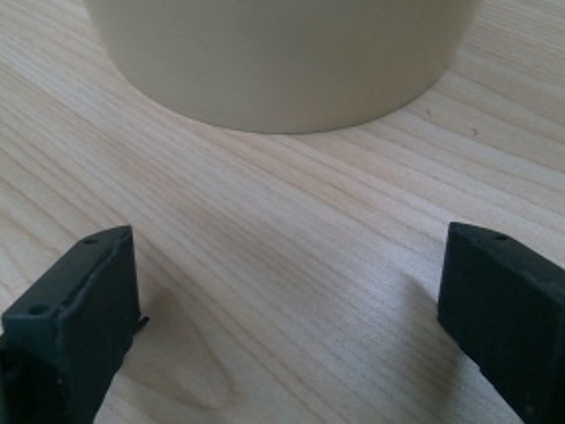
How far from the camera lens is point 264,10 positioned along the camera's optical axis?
0.098 m

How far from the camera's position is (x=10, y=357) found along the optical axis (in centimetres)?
5.6

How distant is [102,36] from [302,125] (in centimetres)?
7.2

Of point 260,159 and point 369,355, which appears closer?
point 369,355

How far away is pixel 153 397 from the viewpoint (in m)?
0.092

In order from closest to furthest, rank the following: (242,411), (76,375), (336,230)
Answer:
(76,375) < (242,411) < (336,230)

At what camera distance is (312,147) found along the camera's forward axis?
13.0 cm

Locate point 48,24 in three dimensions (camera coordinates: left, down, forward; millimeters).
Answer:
(86, -69, 153)

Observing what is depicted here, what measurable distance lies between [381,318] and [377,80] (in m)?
0.065

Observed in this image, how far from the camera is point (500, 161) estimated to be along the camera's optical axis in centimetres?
13.1

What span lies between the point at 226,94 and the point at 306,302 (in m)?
0.061

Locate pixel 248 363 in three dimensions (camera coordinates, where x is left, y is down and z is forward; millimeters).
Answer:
(8, 34, 97)

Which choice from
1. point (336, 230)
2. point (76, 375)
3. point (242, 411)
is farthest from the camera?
point (336, 230)

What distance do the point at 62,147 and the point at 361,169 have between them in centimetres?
8.9

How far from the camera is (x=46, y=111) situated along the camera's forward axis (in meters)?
0.132

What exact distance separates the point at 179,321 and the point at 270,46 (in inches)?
2.76

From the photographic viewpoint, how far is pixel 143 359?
0.313ft

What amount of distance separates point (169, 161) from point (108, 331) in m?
0.064

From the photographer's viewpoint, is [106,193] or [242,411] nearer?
[242,411]

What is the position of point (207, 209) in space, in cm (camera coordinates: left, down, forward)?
(2.1, -0.1, 11.7)

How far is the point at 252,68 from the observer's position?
11.2cm

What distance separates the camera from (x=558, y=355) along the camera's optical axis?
0.063 meters

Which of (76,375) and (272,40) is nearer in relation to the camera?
(76,375)
